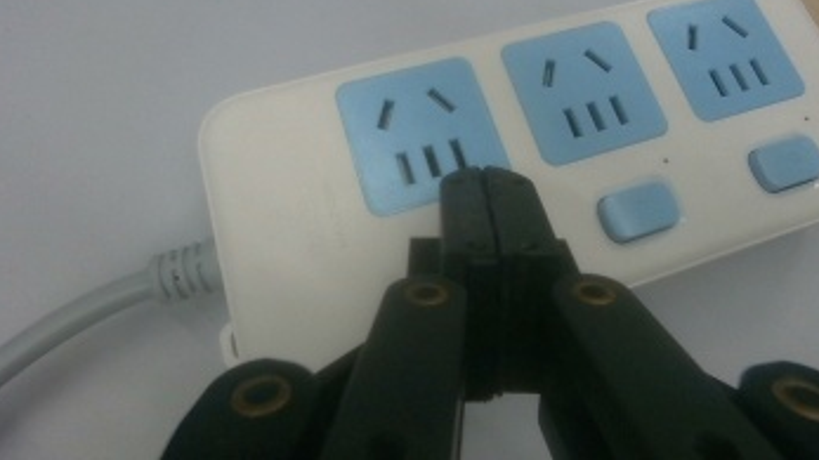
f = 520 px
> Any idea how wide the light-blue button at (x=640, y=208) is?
Somewhere near 1.1 cm.
